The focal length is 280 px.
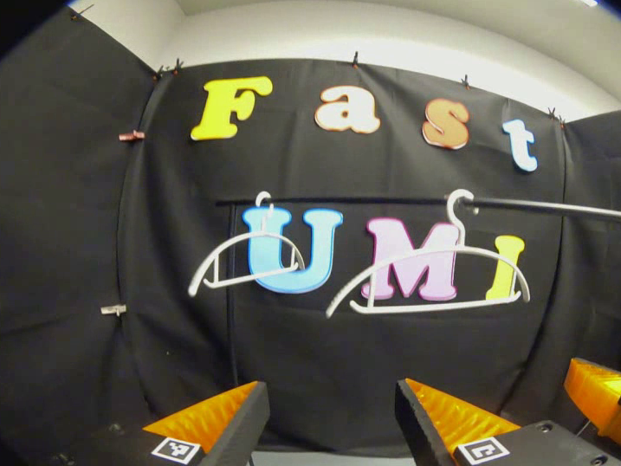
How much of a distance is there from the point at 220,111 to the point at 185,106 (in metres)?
0.133

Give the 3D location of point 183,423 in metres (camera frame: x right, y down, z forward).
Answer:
(-0.051, 0.080, 0.073)

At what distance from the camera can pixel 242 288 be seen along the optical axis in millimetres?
703

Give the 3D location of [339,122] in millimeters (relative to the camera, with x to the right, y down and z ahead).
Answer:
(75, -359, 731)

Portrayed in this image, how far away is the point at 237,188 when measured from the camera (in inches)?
28.24

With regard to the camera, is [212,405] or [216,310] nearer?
[212,405]

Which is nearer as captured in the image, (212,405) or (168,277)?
(212,405)

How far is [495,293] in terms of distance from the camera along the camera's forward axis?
2.171 ft

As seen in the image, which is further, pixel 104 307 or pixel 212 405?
pixel 104 307

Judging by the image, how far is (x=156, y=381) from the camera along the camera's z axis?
70.4 cm

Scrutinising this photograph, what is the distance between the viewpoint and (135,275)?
71.5cm

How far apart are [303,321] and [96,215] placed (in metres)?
0.774

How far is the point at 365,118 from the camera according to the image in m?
0.733

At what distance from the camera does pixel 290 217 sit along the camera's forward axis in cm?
71.0

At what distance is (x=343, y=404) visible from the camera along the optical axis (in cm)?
67.2

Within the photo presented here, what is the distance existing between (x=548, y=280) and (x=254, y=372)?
3.338 ft

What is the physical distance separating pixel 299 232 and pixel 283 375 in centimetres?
45.8

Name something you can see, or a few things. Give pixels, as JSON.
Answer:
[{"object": "black rail", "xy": [559, 207]}]
